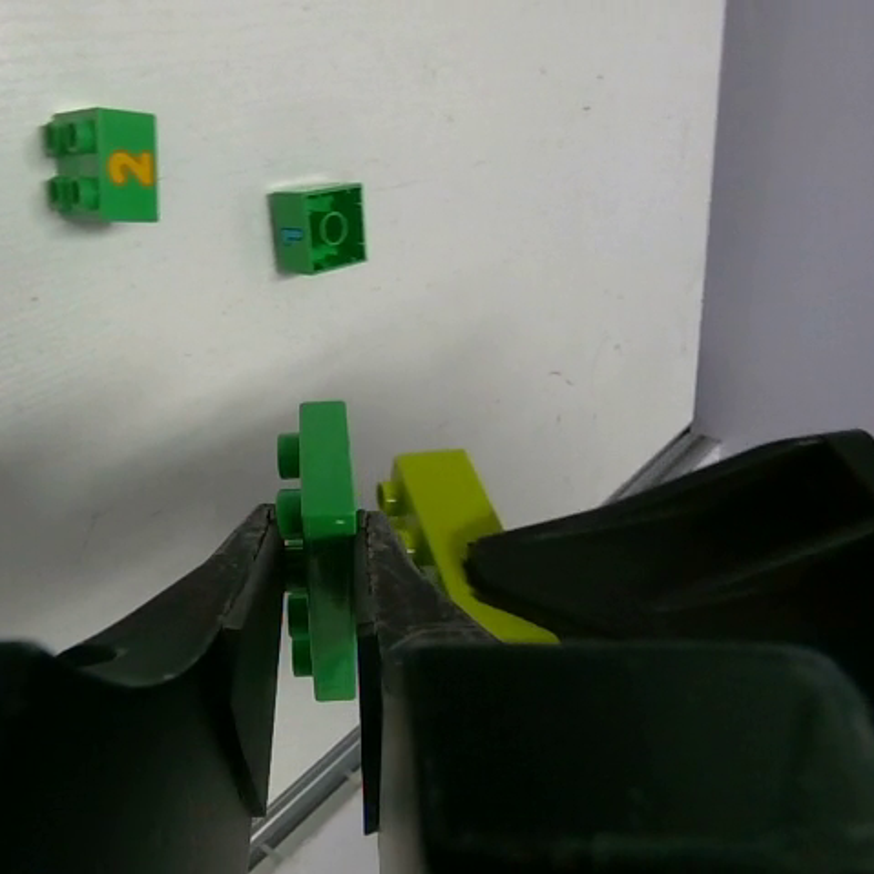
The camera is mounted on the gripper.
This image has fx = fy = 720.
When listing objects in order starting from the image's left edge, does the dark green lego at column 103, row 146 come after or before the gripper?
Before
From the viewpoint of someone standing in front of the camera but facing away from the lens, on which side, left or right, does the dark green lego at column 103, row 146 sit relative to the yellow-green lego at column 437, row 502?
Left
